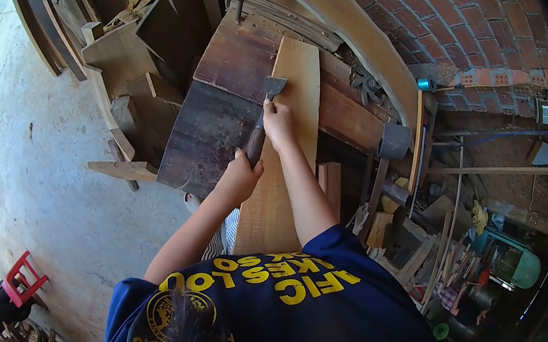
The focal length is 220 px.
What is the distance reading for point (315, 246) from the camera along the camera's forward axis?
363mm

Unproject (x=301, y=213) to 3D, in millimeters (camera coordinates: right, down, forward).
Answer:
(53, 80, 401)

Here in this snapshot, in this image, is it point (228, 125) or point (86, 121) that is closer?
point (228, 125)

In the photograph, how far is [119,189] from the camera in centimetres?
108.3

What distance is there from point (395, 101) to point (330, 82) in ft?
0.685

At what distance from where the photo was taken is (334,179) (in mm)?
570

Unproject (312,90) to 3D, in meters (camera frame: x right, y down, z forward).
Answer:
(0.100, -0.205, 0.514)

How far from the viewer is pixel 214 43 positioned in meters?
0.442

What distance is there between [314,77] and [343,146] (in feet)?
0.806

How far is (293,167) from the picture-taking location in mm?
402

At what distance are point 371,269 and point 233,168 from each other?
0.983 ft

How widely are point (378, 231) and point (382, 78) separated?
1.643 feet

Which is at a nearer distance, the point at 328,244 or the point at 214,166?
the point at 328,244

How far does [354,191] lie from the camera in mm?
664

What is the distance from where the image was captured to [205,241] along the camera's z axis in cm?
33.4

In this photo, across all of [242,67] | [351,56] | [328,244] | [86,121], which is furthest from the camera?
[86,121]

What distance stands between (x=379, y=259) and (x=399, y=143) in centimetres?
145.7

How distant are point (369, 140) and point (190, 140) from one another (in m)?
0.511

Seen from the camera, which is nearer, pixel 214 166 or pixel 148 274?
pixel 148 274

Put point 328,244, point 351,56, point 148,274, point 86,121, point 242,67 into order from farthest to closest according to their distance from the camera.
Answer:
point 86,121 → point 351,56 → point 242,67 → point 328,244 → point 148,274

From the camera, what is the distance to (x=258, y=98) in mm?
500

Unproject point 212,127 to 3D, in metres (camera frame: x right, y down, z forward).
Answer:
(-0.147, -0.106, 0.497)

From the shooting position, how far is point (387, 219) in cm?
66.0
